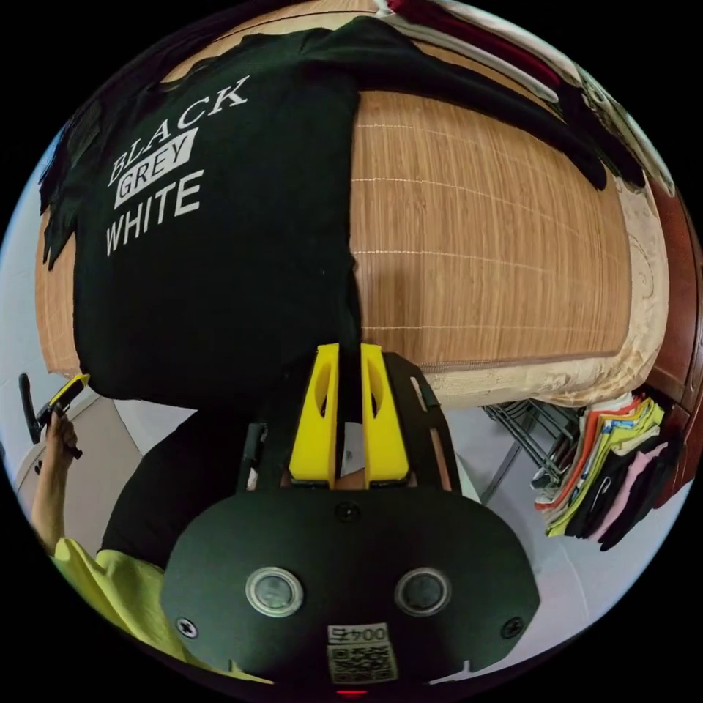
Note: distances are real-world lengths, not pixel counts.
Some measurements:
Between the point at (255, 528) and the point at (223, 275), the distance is 17.1 centimeters.
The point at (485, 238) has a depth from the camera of 13.5 centimeters.
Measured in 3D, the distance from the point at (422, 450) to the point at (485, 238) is 17.5 centimeters.
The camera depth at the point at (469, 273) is 14.5 centimeters.
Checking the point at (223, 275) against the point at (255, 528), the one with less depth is the point at (255, 528).
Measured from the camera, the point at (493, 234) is 13.3 centimeters away.
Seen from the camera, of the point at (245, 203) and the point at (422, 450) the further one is the point at (245, 203).
